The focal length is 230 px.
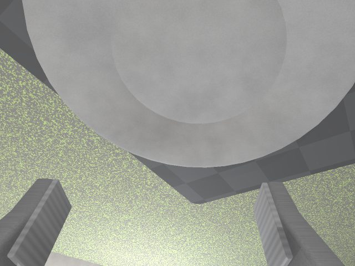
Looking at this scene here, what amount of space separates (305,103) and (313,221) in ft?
0.963

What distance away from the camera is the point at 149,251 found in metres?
0.560

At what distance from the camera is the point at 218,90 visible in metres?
0.209

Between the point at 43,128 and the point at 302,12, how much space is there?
0.284 metres

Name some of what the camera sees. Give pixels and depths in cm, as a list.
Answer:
- plate (202, 70): 19.6 cm

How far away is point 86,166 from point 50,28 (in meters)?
0.199

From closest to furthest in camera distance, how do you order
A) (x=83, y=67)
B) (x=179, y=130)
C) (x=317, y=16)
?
(x=317, y=16) → (x=83, y=67) → (x=179, y=130)

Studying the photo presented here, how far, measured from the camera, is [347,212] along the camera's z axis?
13.96 inches

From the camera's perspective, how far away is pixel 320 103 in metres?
0.191

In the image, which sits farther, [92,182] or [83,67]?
[92,182]

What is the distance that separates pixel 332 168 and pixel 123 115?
0.266 meters

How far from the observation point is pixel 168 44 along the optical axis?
0.183 m

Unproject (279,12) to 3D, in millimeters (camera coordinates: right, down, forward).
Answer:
(73, -87, 158)

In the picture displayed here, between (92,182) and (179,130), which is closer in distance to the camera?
(179,130)

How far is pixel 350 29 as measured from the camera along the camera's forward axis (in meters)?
0.148

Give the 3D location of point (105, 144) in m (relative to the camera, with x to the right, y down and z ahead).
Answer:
(-0.089, 0.014, 0.285)

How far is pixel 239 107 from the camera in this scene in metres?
0.220

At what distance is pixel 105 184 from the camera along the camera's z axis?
352mm
